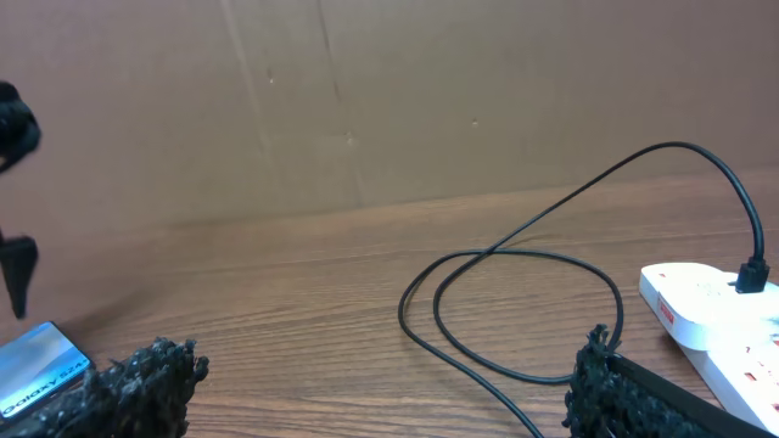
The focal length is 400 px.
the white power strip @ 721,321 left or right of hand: Right.
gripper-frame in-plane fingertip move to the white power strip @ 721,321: 0.214 meters right and 0.094 meters down.
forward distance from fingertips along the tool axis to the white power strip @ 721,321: 0.130 meters.
